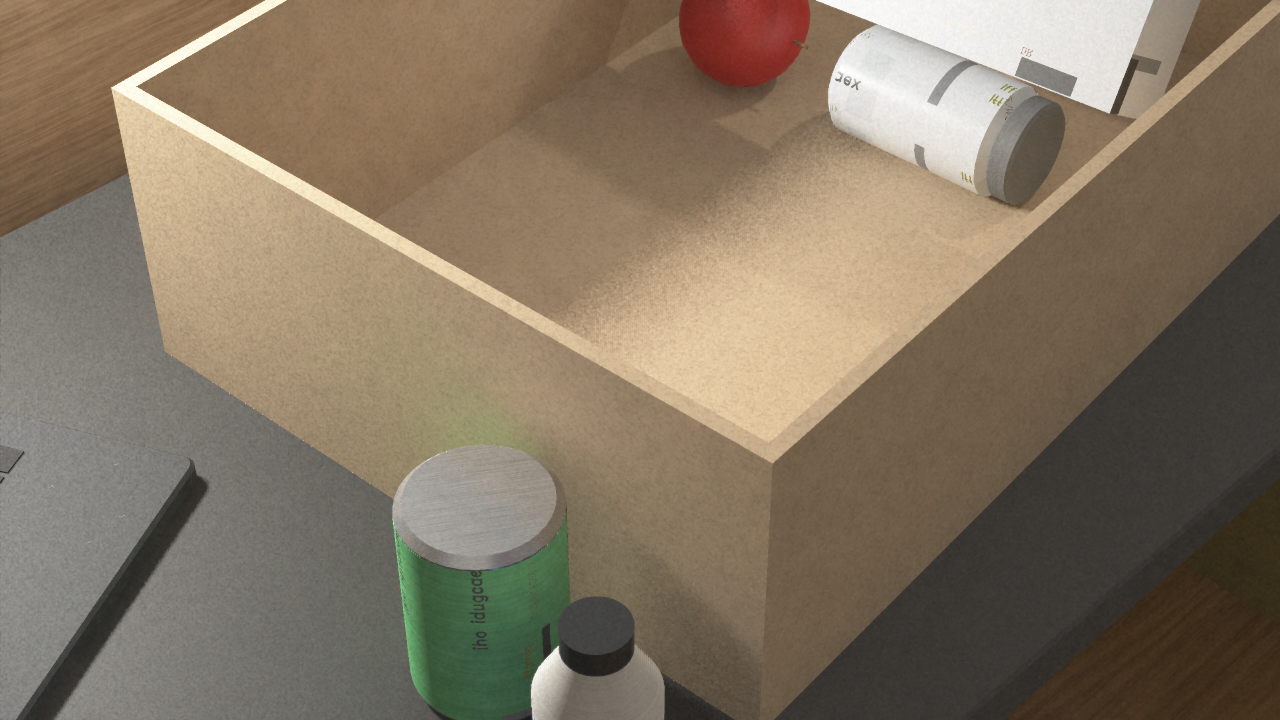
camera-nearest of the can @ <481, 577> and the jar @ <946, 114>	can
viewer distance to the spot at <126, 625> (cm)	101.2
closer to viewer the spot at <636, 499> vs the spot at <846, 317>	spot at <636, 499>
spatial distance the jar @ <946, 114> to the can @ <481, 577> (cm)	45.6
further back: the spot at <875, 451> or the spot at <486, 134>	spot at <486, 134>
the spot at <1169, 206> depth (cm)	108.3
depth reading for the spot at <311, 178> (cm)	117.4
